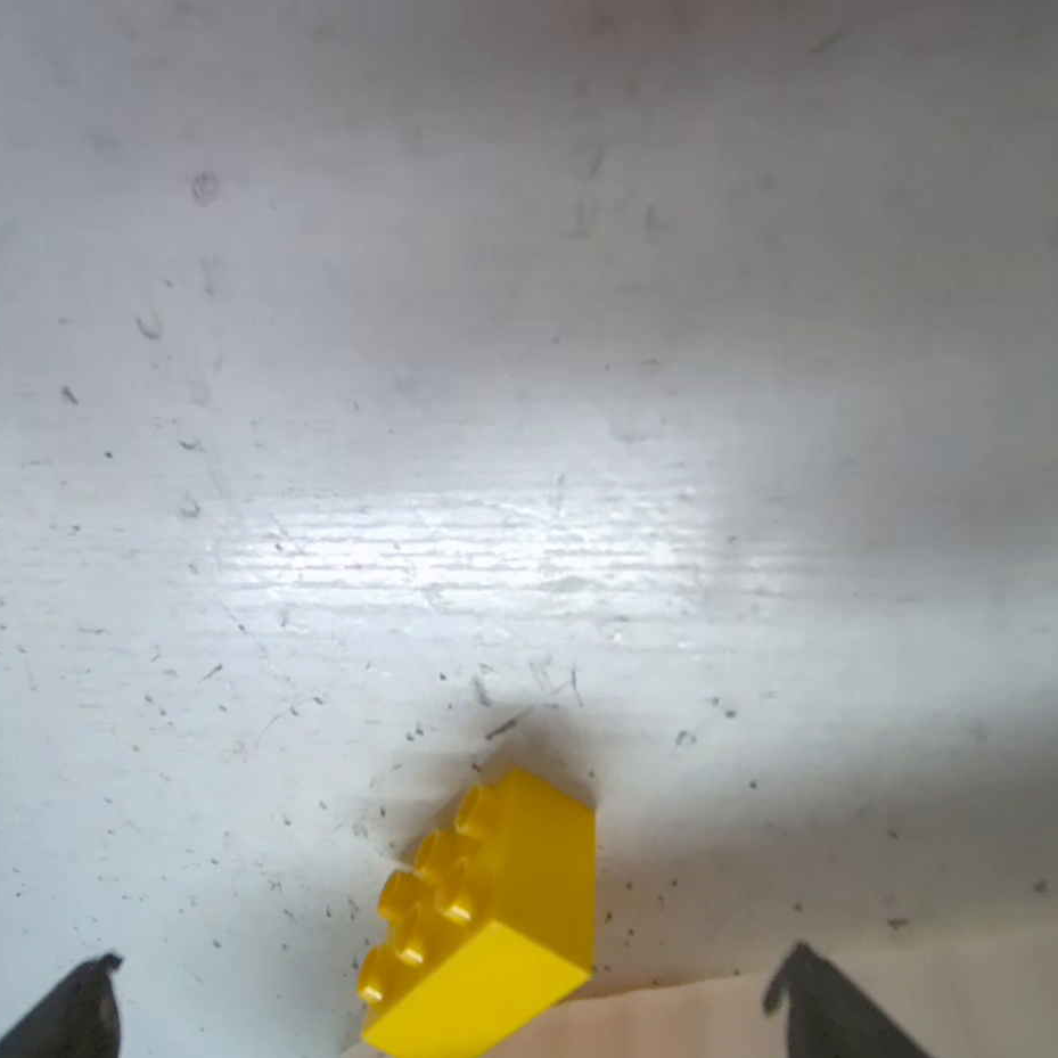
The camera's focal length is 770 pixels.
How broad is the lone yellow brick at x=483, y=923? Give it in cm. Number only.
3.7

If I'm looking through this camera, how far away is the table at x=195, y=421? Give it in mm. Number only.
122

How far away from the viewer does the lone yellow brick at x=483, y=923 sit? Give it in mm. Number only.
123

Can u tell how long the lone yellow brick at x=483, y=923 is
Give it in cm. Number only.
5.7

